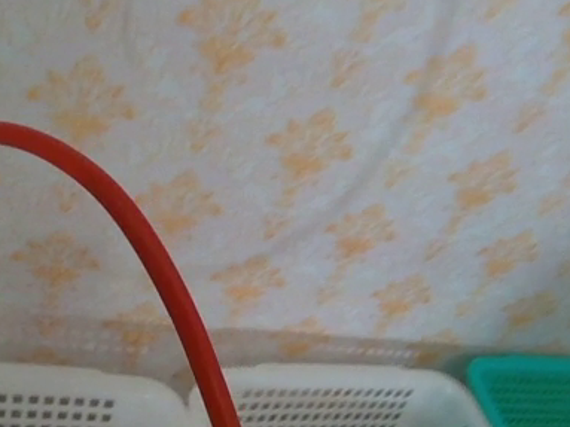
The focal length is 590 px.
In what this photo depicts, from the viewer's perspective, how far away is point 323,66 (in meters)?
0.353

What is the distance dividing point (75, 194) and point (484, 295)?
1.197 feet

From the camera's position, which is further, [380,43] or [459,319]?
[459,319]

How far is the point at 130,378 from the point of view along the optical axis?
16.03 inches

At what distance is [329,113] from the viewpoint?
37.4 centimetres

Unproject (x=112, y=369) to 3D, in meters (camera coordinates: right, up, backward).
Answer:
(-0.147, -0.133, -0.482)

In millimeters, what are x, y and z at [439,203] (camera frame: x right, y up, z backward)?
(115, 7, -446)

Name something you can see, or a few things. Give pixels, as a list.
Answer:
- red cable [151,250]

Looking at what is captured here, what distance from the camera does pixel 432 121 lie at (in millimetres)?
395

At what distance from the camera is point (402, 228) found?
1.491ft

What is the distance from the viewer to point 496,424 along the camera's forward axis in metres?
0.507

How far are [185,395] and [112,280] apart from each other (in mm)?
160

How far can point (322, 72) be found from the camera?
1.164 feet

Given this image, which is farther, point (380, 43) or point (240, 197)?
point (240, 197)

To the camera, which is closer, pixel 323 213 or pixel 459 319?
pixel 323 213

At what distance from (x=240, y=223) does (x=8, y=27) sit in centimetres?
19.0

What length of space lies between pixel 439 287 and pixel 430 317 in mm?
40

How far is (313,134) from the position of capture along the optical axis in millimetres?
381
